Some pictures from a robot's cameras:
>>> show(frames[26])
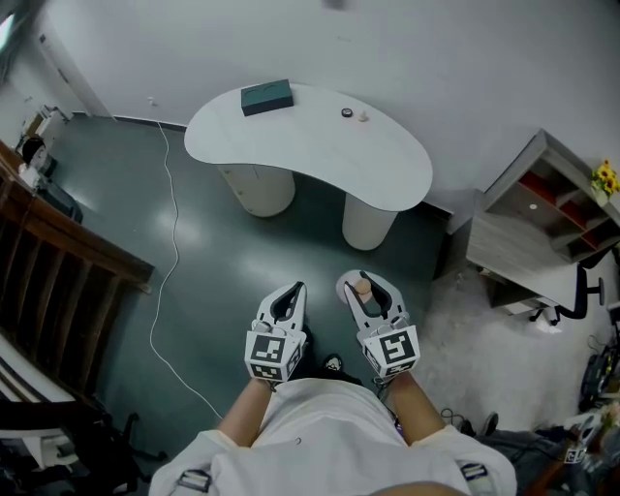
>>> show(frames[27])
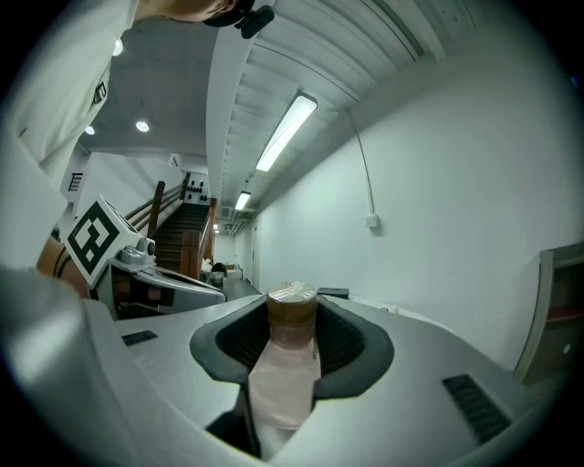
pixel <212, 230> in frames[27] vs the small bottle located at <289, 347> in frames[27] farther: Pixel <212, 230> in frames[27].
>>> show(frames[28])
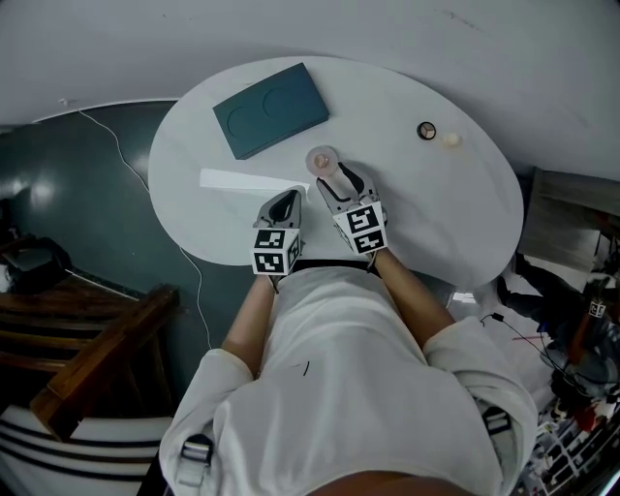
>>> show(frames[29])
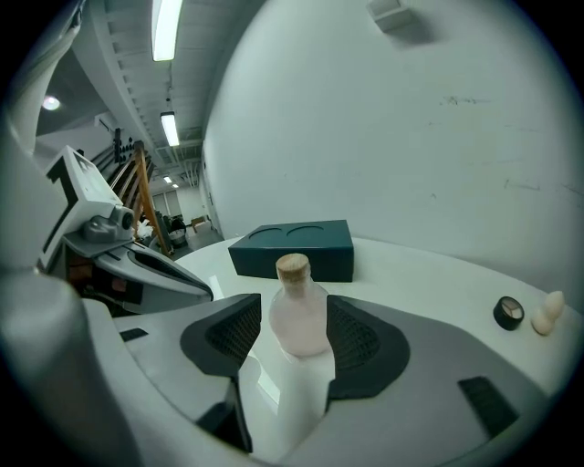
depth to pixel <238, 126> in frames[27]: 4.8 ft.
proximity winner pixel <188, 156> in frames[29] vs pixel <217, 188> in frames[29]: Pixel <217, 188> in frames[29].
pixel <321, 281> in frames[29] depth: 0.8 ft.
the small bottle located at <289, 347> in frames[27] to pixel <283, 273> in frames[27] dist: 7.8 ft.
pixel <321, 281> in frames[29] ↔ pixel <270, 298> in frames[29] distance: 0.3 ft.
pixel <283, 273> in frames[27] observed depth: 7.8 ft.
